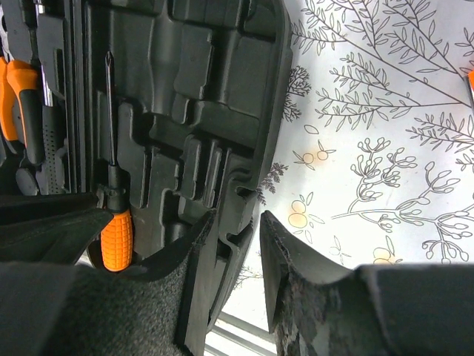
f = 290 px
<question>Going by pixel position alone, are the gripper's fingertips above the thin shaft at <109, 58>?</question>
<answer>No.</answer>
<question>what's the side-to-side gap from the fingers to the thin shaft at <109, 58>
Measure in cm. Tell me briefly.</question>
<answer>About 8.9 cm to the left, I think.</answer>
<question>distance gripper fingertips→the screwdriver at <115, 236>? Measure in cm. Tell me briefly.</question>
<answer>It measures 14.5 cm.</answer>
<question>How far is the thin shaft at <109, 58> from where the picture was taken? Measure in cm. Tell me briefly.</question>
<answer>It's 19.7 cm away.</answer>
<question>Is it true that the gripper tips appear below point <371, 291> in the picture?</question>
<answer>No.</answer>
